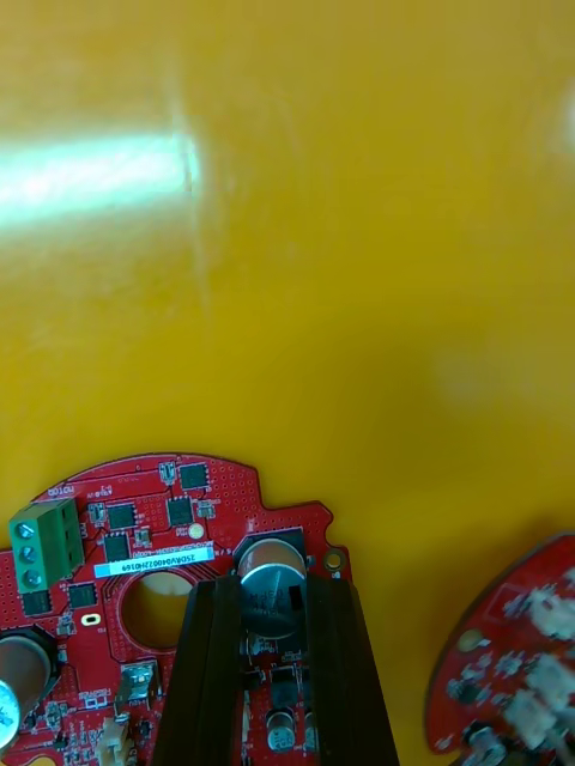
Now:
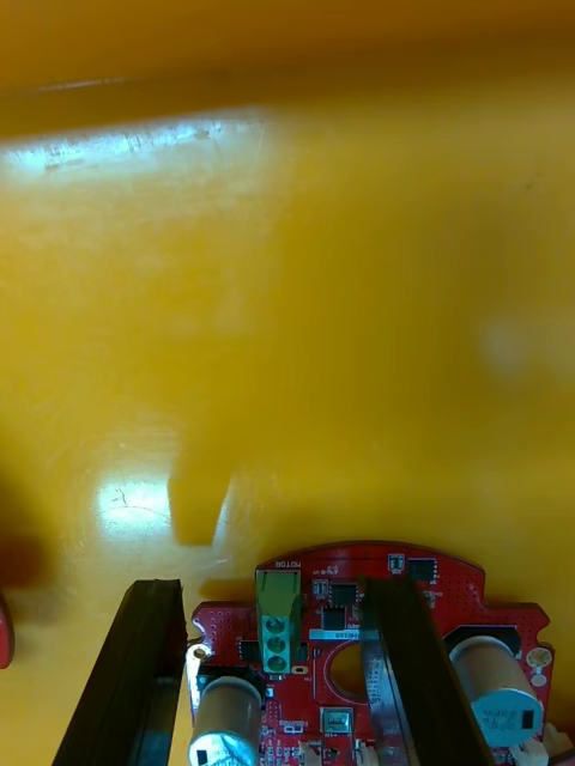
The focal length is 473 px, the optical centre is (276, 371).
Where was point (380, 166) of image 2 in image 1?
out of view
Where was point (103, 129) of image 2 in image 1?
out of view
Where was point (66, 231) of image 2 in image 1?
out of view
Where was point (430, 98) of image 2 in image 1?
out of view
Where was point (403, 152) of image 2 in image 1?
out of view
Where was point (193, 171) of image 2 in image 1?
out of view
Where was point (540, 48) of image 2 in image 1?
out of view
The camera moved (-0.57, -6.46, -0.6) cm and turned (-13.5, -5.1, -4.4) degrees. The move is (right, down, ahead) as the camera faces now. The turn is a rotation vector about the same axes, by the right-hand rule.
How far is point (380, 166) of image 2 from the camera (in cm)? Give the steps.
Same point in image 1: out of view, so can't triangulate
Depth ~ 7.8 cm
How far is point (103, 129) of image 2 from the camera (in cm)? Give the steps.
Same point in image 1: out of view, so can't triangulate
Depth ~ 7.8 cm
